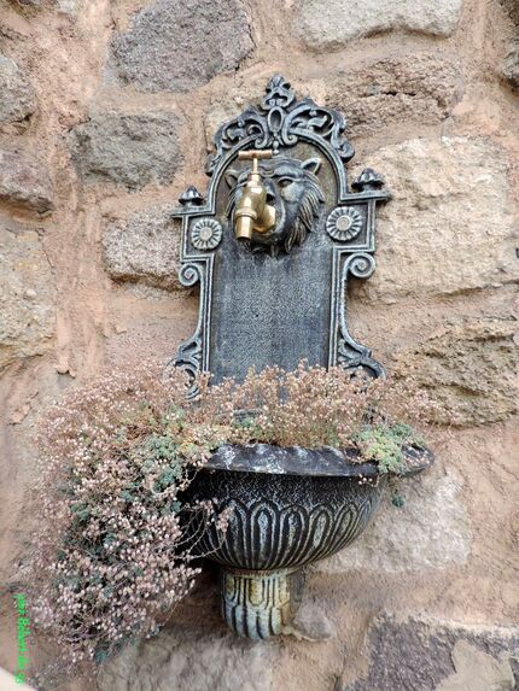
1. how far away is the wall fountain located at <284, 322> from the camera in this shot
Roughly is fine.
It's 107 cm away.
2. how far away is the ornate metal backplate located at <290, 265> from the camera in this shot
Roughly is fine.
It's 108 cm away.
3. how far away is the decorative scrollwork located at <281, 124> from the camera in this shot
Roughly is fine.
It's 112 cm away.
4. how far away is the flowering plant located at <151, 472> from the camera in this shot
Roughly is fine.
It's 83 cm away.
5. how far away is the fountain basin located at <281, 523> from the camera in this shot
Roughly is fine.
It's 86 cm away.
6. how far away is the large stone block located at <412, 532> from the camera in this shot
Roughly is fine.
It's 100 cm away.
